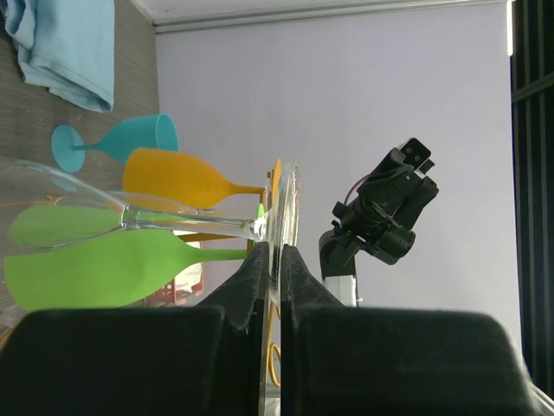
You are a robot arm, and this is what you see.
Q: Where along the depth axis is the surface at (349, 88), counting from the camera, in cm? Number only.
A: 90.5
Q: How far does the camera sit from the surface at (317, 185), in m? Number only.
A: 0.922
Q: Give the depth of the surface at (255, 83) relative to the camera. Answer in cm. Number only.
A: 92.6
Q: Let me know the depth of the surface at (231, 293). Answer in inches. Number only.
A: 3.4
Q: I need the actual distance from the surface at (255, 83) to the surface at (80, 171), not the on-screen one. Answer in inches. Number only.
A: 21.0
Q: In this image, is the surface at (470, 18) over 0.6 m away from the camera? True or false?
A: True
